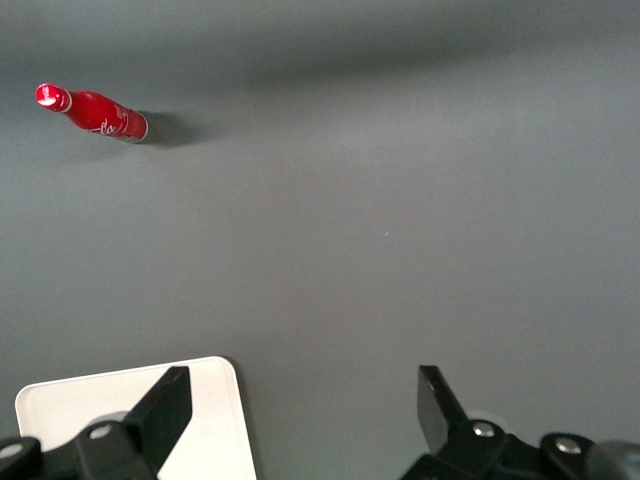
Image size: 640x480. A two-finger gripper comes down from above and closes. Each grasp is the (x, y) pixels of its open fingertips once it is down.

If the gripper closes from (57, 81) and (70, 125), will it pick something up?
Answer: Yes

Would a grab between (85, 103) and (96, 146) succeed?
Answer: No

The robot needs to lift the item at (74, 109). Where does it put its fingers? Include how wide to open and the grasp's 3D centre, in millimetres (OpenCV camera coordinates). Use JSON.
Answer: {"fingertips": [[39, 118], [90, 86]], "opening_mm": 75, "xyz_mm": [-317, -169, 465]}

